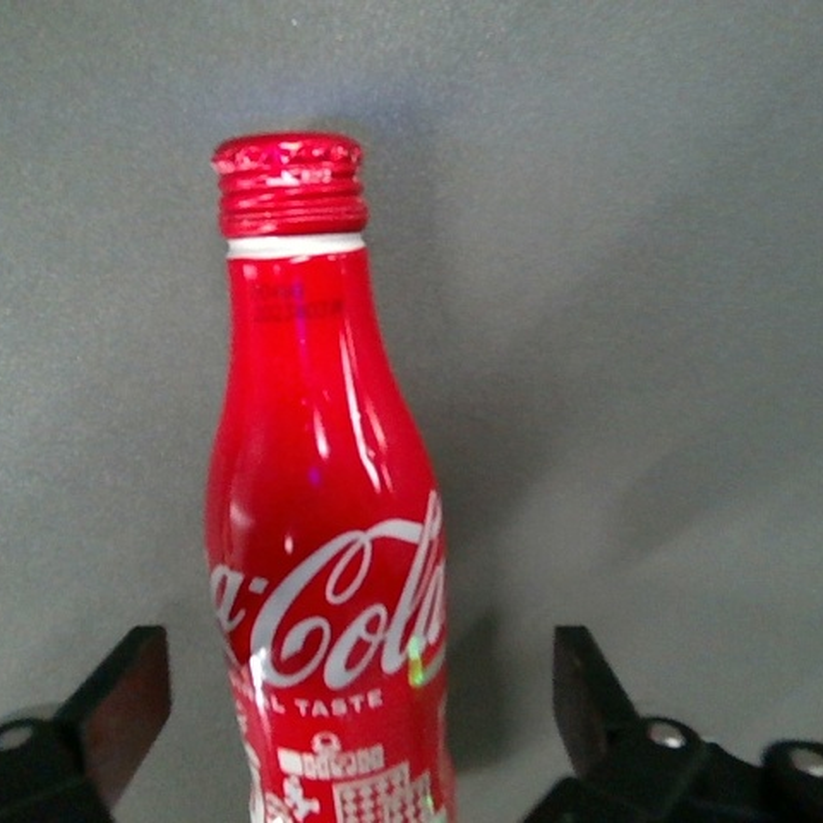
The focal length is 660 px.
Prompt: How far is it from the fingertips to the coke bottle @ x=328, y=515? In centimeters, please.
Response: Distance is 5.2 cm.

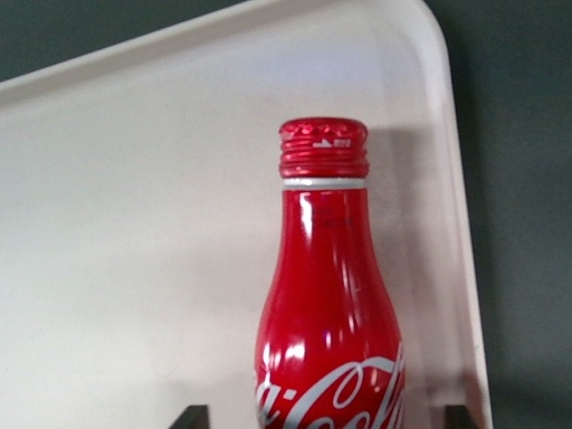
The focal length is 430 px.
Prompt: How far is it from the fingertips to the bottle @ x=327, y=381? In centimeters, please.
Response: Distance is 2.8 cm.

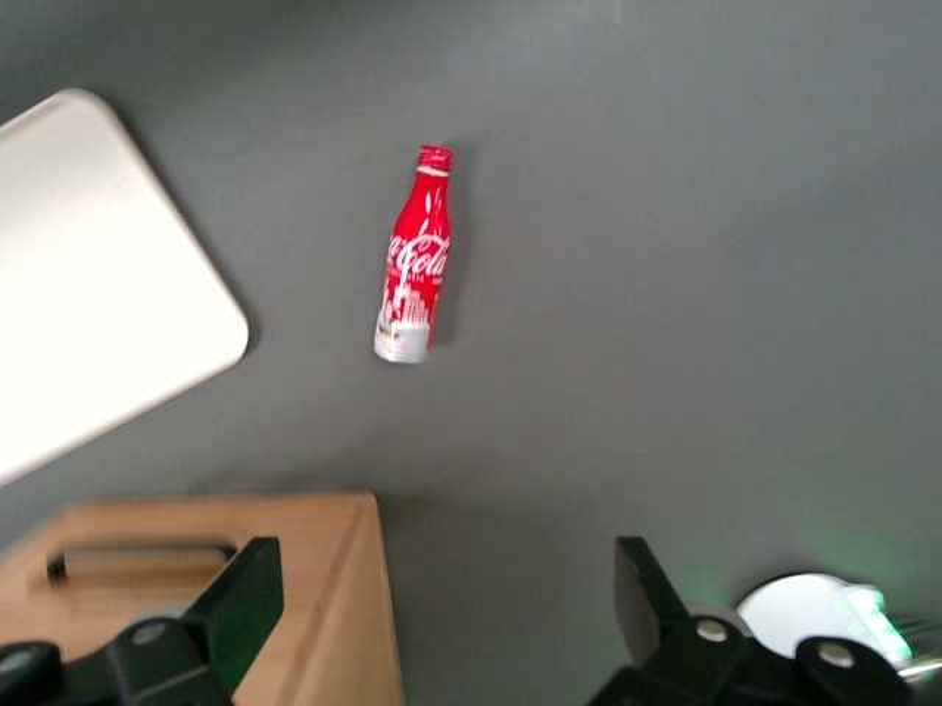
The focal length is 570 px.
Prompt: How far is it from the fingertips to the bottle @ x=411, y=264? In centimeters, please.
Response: Distance is 34.4 cm.

